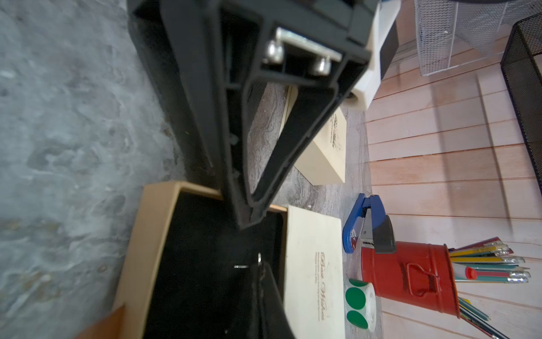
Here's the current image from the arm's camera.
Input: Which sits closer to the camera, the spot at <431, 147> or the spot at <71, 69>, in this frame?
Output: Looks like the spot at <71, 69>.
Input: Which sits closer to the camera, the spot at <288, 304> or the spot at <81, 36>, in this frame?
Output: Looks like the spot at <81, 36>.
Input: Which sits closer to the camera, the spot at <429, 102> or the spot at <93, 280>, in this frame?
Output: Looks like the spot at <93, 280>.
Input: Distance of the spot at <241, 304> from the lens, in centimetres?
Output: Roughly 6.8 cm.
